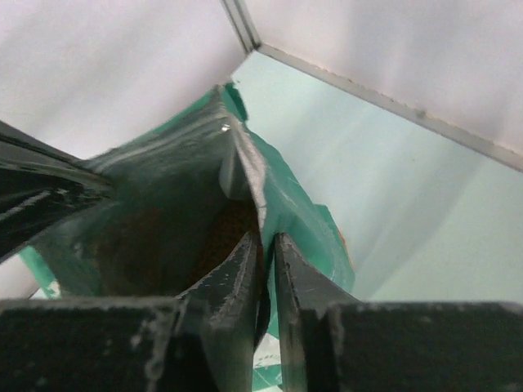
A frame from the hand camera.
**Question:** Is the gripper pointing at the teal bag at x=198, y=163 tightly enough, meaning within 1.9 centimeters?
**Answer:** No.

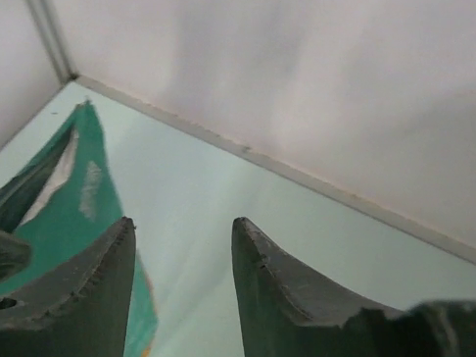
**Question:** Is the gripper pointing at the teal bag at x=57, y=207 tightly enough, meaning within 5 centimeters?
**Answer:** No.

